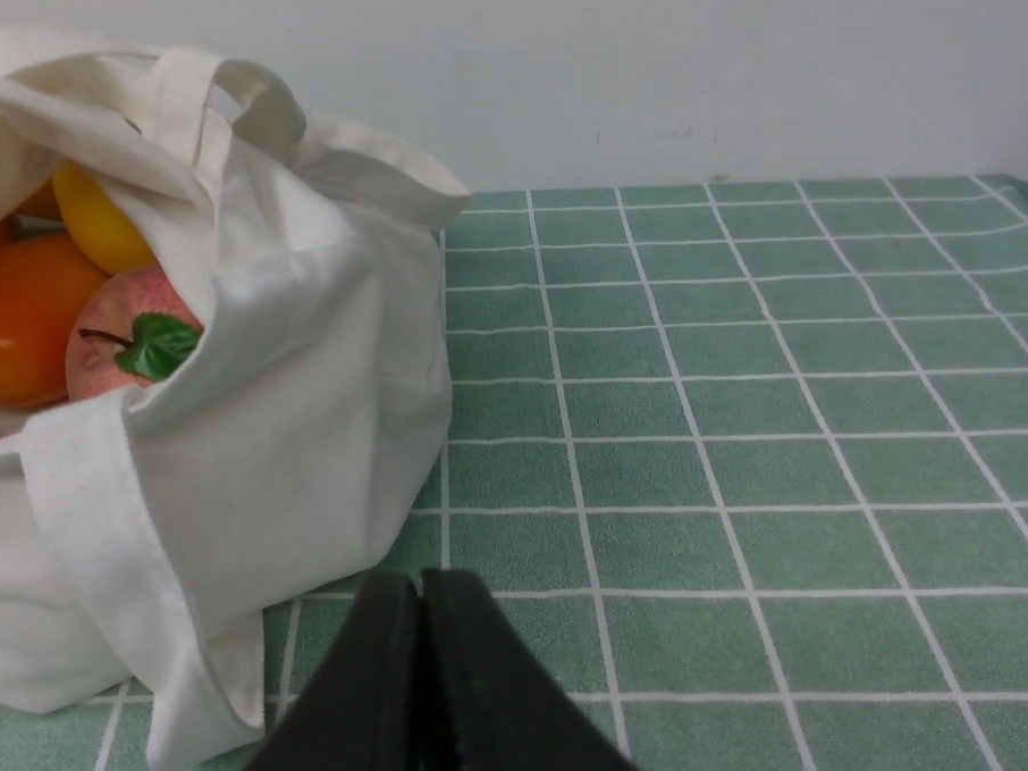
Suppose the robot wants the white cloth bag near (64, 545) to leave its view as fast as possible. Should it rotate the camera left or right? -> Right.
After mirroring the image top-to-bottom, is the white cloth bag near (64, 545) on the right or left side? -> Left.
